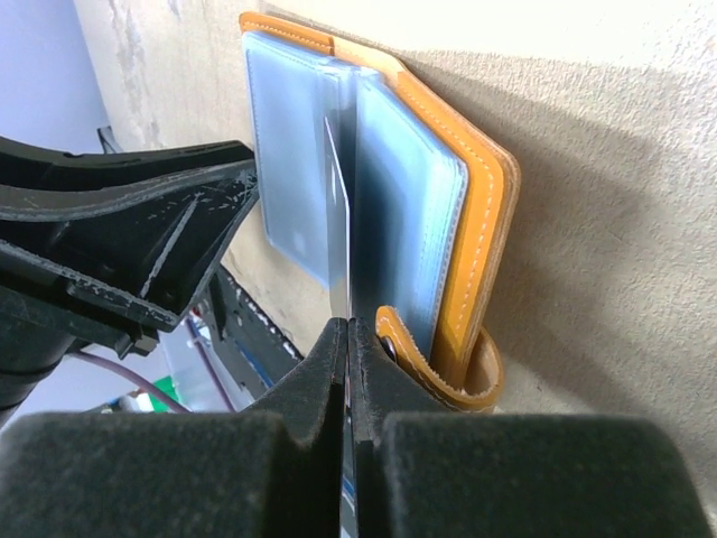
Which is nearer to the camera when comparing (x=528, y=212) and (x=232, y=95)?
(x=528, y=212)

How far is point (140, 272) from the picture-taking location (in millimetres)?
207

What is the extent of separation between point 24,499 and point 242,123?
0.782 ft

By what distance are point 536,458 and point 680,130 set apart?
0.08 metres

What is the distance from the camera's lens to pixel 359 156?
151mm

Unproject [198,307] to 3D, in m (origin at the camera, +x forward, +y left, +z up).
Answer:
(0.405, 0.134, -0.032)

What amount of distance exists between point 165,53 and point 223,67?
0.320 feet

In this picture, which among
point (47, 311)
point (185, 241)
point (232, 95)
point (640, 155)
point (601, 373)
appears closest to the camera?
point (640, 155)

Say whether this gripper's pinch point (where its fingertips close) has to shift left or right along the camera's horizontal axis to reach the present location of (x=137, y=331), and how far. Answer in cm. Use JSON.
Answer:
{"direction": "left", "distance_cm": 9.3}

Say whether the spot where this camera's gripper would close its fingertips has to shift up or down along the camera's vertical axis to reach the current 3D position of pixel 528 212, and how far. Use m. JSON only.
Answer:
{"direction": "up", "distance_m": 0.032}

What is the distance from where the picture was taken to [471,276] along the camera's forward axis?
4.36 inches

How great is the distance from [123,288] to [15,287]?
0.04m

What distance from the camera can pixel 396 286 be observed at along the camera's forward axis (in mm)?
140

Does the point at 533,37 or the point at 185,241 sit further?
the point at 185,241

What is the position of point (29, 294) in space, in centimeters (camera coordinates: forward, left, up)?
(18.0, 12.4, -1.0)

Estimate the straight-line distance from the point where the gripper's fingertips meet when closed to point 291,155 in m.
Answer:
0.07

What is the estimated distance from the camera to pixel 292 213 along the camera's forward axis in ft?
0.65

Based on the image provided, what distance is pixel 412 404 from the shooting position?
0.08 metres

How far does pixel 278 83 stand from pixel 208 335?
36.9cm

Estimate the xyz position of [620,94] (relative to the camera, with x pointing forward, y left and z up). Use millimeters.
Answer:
(93, -50, 33)

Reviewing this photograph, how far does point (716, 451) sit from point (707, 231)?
4.8cm

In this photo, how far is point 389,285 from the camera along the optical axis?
14.6 cm

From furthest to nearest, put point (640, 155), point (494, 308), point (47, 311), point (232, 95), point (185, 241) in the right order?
point (232, 95)
point (185, 241)
point (47, 311)
point (494, 308)
point (640, 155)

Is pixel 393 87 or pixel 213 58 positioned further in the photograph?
pixel 213 58

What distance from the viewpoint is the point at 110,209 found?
0.18m

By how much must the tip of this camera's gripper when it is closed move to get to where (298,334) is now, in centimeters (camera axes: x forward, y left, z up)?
(14.1, 3.3, -2.1)

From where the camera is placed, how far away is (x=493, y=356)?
0.12 meters
